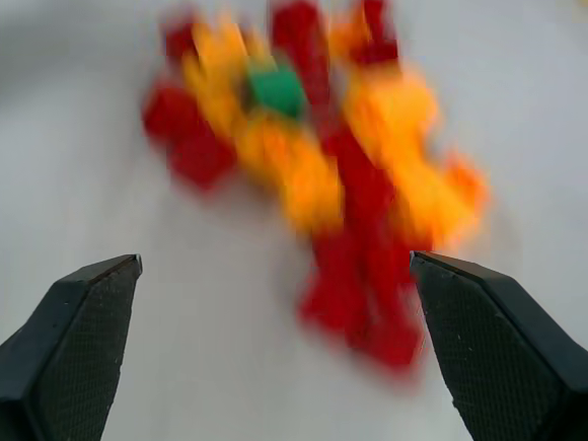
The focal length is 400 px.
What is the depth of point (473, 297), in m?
0.075
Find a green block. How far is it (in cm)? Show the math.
Location: (276, 89)
Endpoints: (249, 97), (302, 89)
Size in pixels = √((302 - 249)² + (97 - 89)²) = 54 px
True size ≈ 3.1 cm
Distance from the camera = focal length · true size / size in pixels = 400 · 3.1 / 54 = 23.0 cm
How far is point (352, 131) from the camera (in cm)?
21.6
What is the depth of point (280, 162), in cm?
20.3
